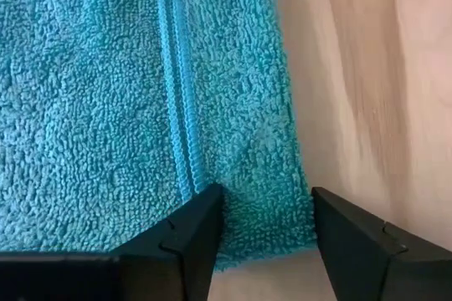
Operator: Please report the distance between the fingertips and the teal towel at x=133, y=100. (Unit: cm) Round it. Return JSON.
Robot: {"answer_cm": 7}
